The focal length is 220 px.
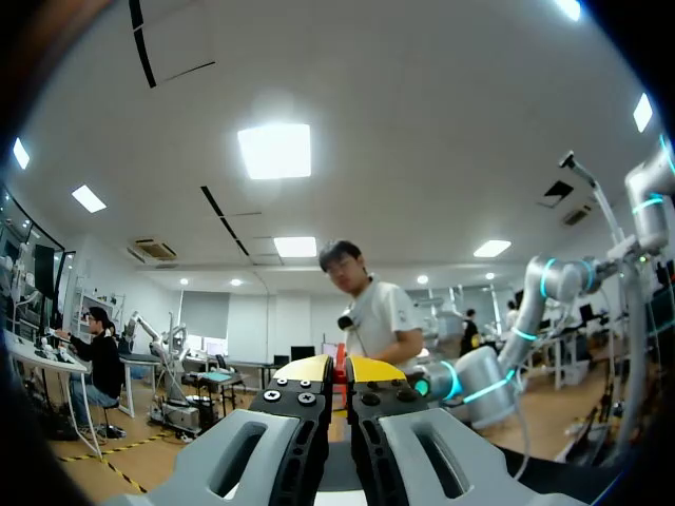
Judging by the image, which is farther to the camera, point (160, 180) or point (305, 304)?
point (305, 304)

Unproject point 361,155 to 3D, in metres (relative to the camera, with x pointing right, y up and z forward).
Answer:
(0.163, 0.939, 1.833)

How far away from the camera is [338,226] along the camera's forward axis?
9.522ft

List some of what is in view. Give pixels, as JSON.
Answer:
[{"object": "tape", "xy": [340, 385]}]

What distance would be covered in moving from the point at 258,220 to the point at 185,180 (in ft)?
3.56

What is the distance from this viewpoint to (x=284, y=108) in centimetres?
132.1

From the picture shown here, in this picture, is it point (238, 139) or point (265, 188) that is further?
point (265, 188)

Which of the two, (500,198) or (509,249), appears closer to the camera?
(500,198)

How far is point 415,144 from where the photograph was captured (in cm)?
171.4

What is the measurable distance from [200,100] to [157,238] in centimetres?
261.6

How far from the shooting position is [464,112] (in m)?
1.32

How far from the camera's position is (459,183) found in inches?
85.57

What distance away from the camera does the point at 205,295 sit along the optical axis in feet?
16.51

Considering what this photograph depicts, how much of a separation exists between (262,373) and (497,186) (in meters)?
5.20

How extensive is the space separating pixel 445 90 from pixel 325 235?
2.37m

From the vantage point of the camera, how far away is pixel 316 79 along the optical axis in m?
1.13

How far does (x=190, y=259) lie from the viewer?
3438 mm

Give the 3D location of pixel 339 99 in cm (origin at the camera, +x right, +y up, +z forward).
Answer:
(-2.7, 115.7, 130.0)
